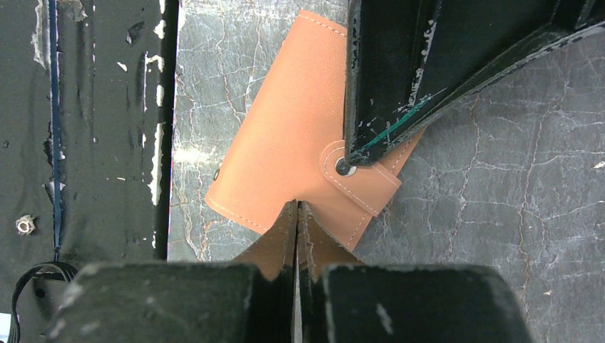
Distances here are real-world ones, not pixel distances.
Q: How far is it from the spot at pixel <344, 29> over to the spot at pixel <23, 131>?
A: Just about 184 millimeters.
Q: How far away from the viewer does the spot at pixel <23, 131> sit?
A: Maybe 172 millimeters.
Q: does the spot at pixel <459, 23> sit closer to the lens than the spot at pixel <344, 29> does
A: yep
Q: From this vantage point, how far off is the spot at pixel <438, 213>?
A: Depth: 166 millimeters.
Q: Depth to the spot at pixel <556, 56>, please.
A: It's roughly 149 millimeters from the lens.
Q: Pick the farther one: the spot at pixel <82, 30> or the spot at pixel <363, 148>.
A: The spot at pixel <82, 30> lies farther out.
